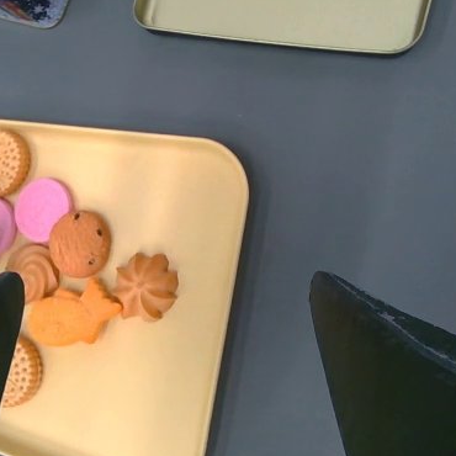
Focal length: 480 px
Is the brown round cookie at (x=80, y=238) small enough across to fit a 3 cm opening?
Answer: no
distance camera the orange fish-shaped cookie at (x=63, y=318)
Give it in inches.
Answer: 12.1 in
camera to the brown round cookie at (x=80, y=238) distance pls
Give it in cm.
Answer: 31.2 cm
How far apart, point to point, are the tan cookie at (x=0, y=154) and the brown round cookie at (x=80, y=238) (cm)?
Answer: 9.0 cm
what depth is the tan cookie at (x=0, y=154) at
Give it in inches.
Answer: 13.4 in
